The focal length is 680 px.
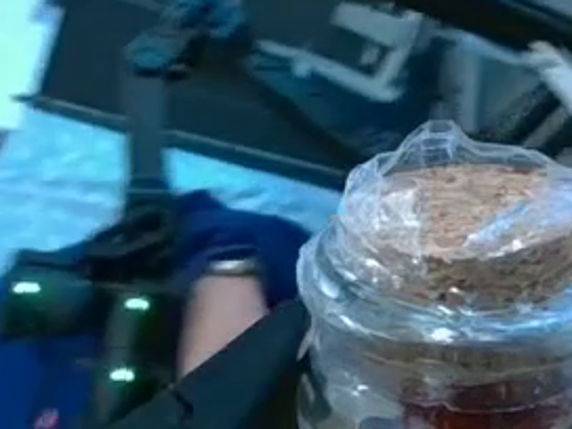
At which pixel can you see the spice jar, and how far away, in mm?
(463,369), 68 mm

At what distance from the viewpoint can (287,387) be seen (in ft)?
0.272

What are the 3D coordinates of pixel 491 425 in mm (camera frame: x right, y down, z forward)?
(22, 22, 70)

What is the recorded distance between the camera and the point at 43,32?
306.7cm

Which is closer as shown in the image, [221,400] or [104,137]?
[221,400]

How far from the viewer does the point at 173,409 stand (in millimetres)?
72

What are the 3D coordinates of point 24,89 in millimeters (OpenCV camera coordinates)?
(-1018, -495, 2899)

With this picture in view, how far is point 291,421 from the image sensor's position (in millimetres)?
85

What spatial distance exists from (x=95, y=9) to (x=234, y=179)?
3.096 feet

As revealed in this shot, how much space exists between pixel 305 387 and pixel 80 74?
2.917m

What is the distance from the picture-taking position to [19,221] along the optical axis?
7.972 feet

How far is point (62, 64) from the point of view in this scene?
9.379 ft

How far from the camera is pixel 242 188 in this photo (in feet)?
9.034

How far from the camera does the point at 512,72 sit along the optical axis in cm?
265.5

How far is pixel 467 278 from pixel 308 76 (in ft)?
8.559

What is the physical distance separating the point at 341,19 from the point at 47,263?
2124 millimetres

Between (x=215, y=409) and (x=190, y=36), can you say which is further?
(x=190, y=36)

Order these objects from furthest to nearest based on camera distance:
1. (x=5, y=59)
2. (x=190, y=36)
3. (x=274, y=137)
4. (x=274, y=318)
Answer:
(x=5, y=59)
(x=274, y=137)
(x=190, y=36)
(x=274, y=318)
